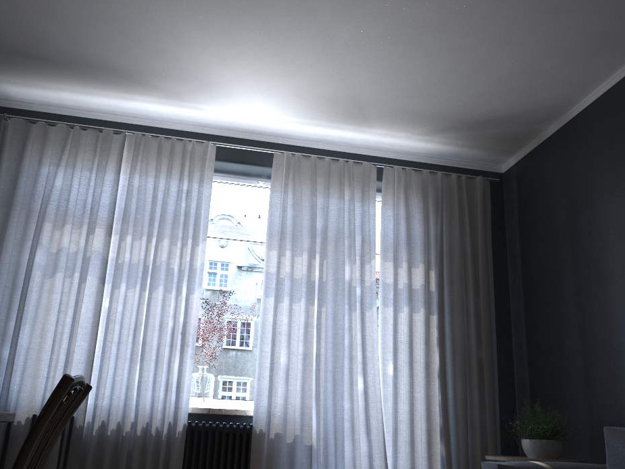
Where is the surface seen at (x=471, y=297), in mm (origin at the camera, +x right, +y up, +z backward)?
(1227, -481, -4596)

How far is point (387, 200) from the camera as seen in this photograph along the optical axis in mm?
4767

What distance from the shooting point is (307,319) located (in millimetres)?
4305

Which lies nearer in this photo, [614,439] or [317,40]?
[614,439]

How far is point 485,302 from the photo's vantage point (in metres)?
4.62

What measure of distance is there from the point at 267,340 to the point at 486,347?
1.67 m

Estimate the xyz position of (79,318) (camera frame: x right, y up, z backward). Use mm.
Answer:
(-1559, -563, -4015)

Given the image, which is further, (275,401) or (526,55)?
(275,401)

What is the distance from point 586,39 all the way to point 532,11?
1.51 feet

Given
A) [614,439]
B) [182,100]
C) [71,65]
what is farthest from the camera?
[182,100]

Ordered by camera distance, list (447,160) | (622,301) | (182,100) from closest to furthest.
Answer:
(622,301) → (182,100) → (447,160)

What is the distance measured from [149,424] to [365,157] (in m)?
2.66

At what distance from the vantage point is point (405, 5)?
11.0 ft

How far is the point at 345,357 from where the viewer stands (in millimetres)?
4286

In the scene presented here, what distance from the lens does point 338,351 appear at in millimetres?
4255

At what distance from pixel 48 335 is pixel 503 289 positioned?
11.4ft

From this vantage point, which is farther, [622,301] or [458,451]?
[458,451]

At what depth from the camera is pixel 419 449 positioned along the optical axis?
4.18m

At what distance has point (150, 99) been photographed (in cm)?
445

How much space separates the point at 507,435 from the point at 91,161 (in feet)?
12.2

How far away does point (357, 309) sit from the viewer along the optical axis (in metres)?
4.44

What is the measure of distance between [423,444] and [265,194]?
7.54 feet

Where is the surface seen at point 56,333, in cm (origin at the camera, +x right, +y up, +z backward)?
(-169, -65, -397)
